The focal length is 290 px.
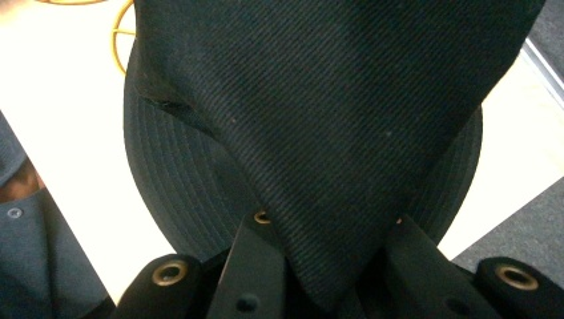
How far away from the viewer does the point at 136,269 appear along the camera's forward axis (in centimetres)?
34.8

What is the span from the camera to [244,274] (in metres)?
0.06

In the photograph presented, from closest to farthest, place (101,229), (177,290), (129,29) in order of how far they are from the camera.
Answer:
(177,290) < (101,229) < (129,29)

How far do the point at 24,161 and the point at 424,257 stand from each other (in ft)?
1.61

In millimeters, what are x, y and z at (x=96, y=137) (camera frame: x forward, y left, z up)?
(367, 237, 28)

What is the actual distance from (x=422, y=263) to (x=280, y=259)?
31mm

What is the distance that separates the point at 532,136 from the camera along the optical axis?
0.37 m

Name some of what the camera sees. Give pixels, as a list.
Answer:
- dark fabric (326, 120)

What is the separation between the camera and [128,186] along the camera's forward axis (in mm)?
359

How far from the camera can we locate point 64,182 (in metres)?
0.36

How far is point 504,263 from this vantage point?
6.3cm

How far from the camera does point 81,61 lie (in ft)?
1.25

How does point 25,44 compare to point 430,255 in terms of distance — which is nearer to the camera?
point 430,255

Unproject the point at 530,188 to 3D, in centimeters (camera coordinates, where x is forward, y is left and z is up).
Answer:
(36.3, -31.4, -3.7)

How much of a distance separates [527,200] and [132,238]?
0.49 meters

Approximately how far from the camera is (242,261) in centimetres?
6.5

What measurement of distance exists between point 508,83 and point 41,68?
0.62m

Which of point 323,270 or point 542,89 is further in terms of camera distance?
point 542,89
